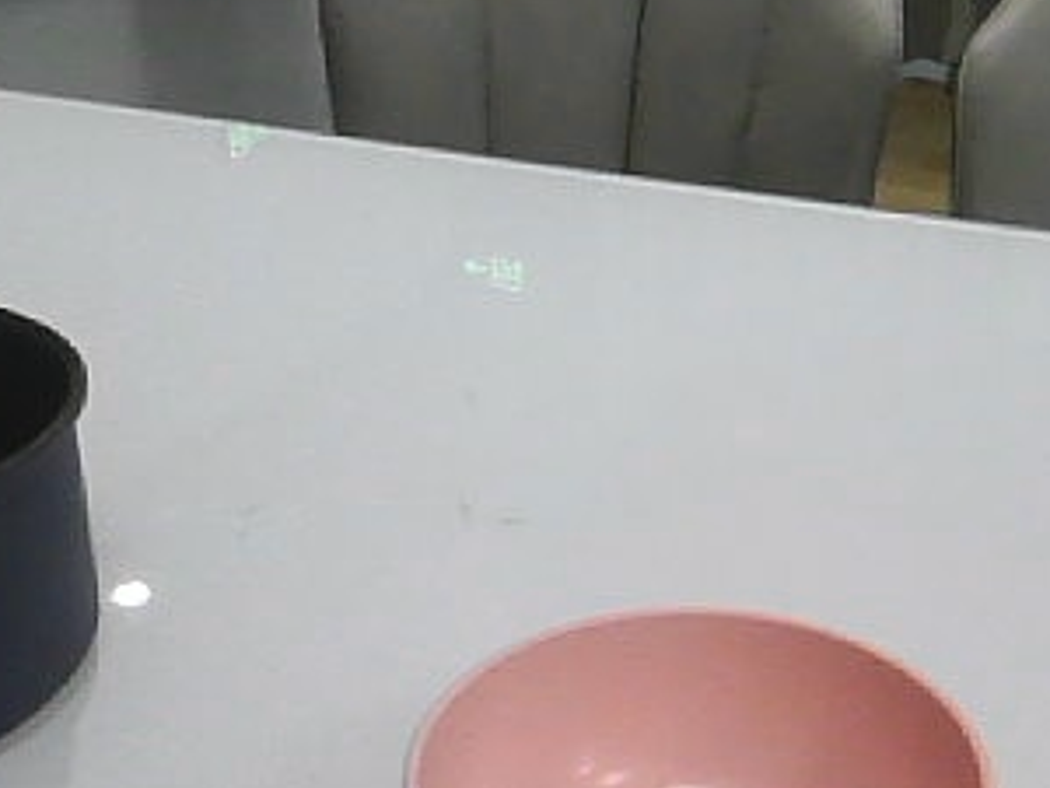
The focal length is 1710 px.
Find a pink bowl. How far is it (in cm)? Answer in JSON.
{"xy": [670, 747], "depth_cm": 45.3}
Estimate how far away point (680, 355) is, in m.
0.745
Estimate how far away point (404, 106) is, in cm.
131.8
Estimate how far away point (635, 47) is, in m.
1.346
